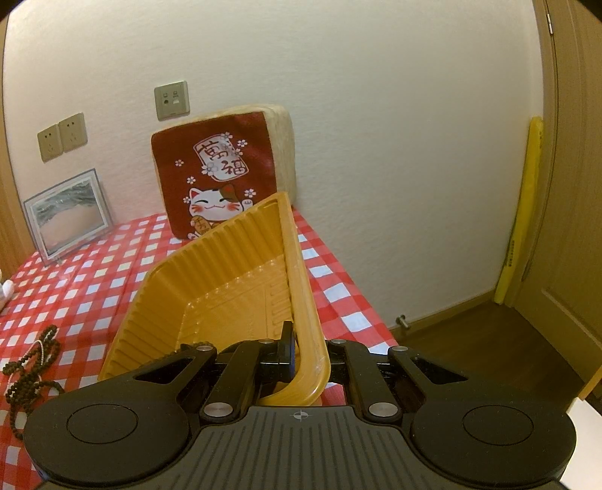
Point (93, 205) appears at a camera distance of 550 mm.
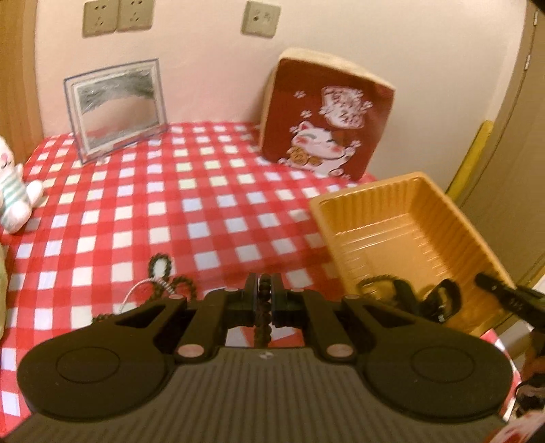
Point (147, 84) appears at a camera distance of 445 mm.
